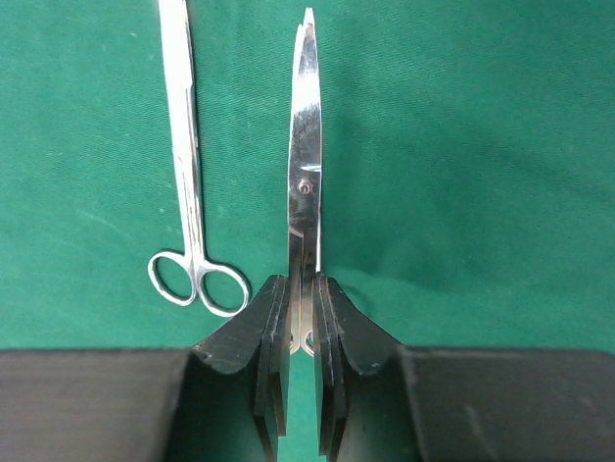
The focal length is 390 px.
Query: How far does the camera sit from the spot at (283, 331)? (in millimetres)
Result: approximately 102 mm
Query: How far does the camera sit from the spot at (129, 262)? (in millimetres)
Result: approximately 200 mm
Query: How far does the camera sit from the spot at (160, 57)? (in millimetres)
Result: approximately 141 mm
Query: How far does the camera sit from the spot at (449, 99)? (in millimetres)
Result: approximately 119 mm
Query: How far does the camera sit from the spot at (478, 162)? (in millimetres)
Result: approximately 126 mm
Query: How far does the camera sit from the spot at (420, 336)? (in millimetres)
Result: approximately 167 mm
